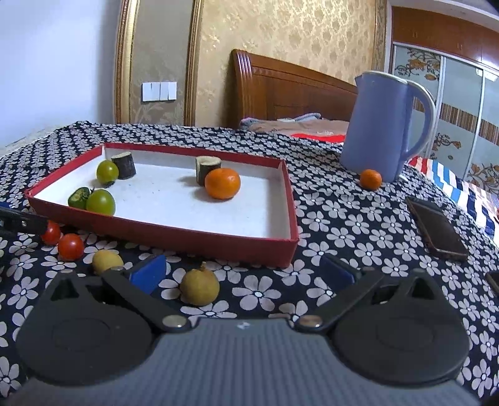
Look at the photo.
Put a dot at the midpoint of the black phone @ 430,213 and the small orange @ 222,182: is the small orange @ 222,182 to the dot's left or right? left
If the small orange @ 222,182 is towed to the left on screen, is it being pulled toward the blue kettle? no
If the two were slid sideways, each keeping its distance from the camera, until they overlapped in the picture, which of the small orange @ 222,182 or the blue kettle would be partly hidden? the blue kettle
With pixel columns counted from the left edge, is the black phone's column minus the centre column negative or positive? positive
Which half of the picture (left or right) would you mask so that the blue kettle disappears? right
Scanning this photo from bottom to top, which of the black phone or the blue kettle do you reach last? the blue kettle
